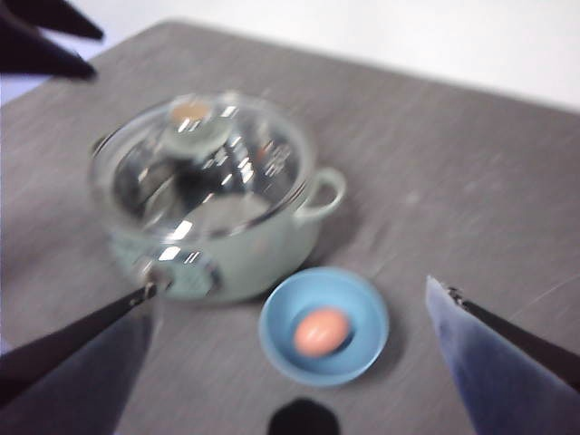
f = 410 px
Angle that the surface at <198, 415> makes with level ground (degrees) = 0
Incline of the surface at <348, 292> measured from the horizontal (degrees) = 69
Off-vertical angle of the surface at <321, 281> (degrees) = 18
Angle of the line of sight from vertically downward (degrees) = 41
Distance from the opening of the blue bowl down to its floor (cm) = 4.9
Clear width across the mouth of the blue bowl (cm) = 11.2
